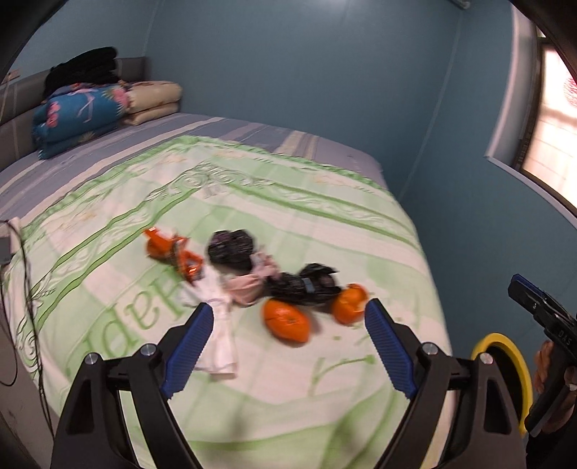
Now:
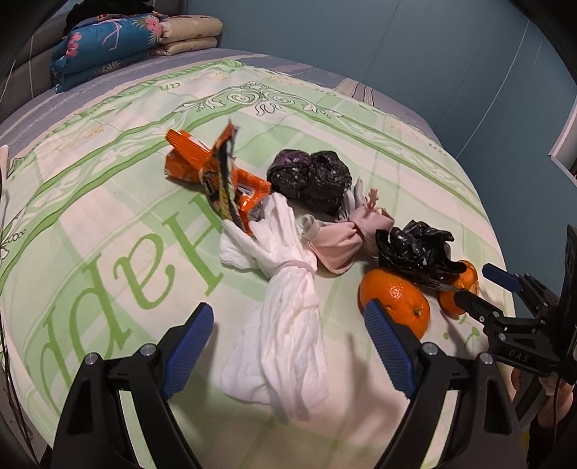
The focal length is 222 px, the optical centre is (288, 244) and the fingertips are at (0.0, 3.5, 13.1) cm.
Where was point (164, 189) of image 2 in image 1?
[147, 264]
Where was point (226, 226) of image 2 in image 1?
[181, 285]
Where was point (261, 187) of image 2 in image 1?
[200, 260]
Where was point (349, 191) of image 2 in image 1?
[253, 254]
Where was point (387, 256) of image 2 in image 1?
[276, 290]
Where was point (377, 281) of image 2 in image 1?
[269, 306]
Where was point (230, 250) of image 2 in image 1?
[186, 297]
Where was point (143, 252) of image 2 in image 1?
[141, 301]
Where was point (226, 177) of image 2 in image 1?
[179, 260]
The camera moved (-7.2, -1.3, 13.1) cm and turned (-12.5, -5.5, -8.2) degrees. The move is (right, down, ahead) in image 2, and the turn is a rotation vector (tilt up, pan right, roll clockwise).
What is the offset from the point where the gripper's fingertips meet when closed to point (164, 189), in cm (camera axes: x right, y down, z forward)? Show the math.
Match in image 1: (147, 264)
Lens distortion: too large to triangulate
Estimated depth ≈ 18.9 cm
Right of the camera ≈ -12.2 cm
Down from the camera ≈ -5.4 cm
Offset = (right, down, depth) - fingertips = (-12.2, -5.4, 18.9) - (0.0, 3.5, 13.1) = (-12.2, -8.9, 5.8) cm
Is that point where the fingertips would close? no
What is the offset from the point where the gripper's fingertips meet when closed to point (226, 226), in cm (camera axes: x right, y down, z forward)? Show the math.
Match in image 1: (181, 285)
Lens distortion: too large to triangulate
Estimated depth ≈ 15.3 cm
Right of the camera = (x - centre x) × depth / focal length = (226 - 288) × 15.3 / 222 = -4.3 cm
Down from the camera = (y - centre y) × depth / focal length = (226 - 244) × 15.3 / 222 = -1.2 cm
Offset = (right, down, depth) - fingertips = (-4.3, -1.2, 15.3) - (0.0, 3.5, 13.1) = (-4.3, -4.7, 2.2) cm
Is that point where the fingertips would close? no
